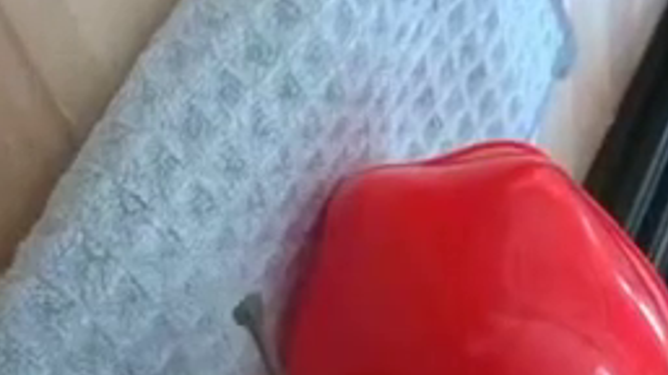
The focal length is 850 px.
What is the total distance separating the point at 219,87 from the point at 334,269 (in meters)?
0.03

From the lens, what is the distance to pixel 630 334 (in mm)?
110

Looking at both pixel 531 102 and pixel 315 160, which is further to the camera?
pixel 531 102

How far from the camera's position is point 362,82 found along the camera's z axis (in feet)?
0.43

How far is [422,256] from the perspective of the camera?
0.11m

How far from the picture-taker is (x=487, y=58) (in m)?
0.17

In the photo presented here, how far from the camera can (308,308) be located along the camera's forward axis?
0.12m

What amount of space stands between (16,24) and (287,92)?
0.04 metres

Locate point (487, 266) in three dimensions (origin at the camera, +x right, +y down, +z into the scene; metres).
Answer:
(0.018, 0.010, 0.108)

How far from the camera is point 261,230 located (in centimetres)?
11.5

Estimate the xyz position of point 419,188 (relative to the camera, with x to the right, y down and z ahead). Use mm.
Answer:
(11, 0, 117)

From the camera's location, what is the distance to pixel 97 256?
9.3cm

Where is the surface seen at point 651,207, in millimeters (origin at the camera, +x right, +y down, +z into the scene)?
(129, 10, 388)

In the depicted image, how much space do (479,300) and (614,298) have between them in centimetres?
1.8

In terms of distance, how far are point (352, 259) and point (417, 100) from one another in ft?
0.14

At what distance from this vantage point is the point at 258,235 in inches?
4.53

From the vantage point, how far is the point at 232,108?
0.362ft

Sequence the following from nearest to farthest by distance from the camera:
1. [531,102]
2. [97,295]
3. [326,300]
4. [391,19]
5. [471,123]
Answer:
[97,295] → [326,300] → [391,19] → [471,123] → [531,102]

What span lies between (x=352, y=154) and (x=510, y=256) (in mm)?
33

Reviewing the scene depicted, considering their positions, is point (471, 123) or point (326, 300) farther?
point (471, 123)

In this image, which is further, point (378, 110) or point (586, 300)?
point (378, 110)

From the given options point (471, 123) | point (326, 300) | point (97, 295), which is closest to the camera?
point (97, 295)

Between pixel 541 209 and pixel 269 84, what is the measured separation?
0.04 meters
